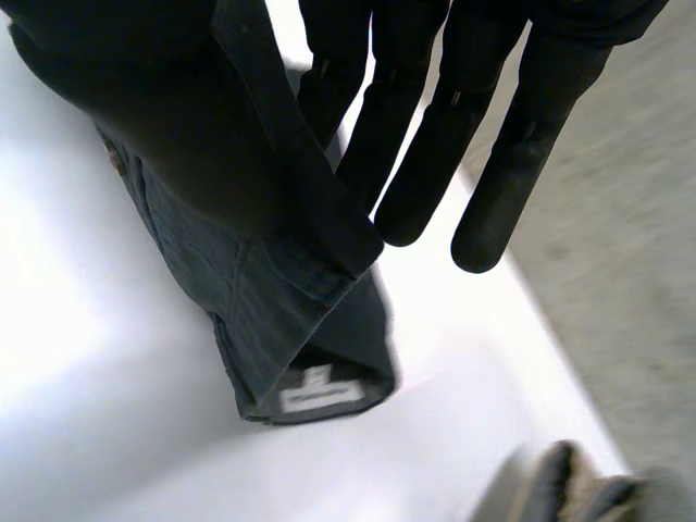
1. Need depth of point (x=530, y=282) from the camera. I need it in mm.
691 millimetres, roughly.
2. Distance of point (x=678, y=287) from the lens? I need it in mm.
Approximately 556 millimetres.
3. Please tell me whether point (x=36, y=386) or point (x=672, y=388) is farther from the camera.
That would be point (x=672, y=388).
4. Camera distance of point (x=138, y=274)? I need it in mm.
Close to 311 millimetres.
